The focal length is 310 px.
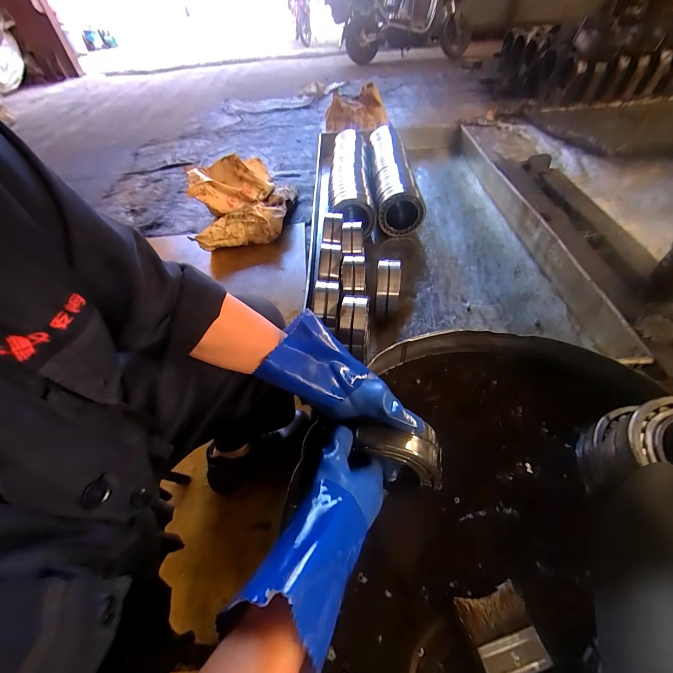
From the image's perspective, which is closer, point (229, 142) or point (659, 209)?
point (659, 209)

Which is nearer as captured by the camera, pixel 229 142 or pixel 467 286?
pixel 467 286

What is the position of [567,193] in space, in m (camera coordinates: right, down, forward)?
(0.888, -0.551, 1.210)

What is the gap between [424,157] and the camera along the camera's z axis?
1.540 m

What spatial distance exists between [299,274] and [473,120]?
1707 mm

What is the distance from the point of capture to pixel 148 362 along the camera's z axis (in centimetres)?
38.1

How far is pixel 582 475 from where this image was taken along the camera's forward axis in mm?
422

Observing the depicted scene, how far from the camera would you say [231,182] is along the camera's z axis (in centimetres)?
137.7

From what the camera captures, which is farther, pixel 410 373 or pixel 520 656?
pixel 410 373

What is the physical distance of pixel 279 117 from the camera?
7.919 feet

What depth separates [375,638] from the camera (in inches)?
13.15

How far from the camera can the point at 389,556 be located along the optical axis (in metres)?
0.381

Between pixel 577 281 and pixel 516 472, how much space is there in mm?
604

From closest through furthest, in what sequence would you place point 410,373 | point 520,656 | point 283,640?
point 283,640
point 520,656
point 410,373

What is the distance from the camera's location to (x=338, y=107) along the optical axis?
6.149 ft

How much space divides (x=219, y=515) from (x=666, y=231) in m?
1.710

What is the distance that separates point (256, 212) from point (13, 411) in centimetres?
125.1

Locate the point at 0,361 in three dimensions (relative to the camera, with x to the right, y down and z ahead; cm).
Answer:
(-21.6, 1.6, 20.2)

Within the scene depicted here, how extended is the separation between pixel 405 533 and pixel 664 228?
1.519 meters

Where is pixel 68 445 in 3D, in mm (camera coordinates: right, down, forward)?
(-189, 77, 222)

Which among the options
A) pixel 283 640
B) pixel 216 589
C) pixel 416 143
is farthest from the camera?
pixel 416 143

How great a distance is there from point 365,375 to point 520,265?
2.618ft

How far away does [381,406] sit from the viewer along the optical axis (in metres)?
0.385
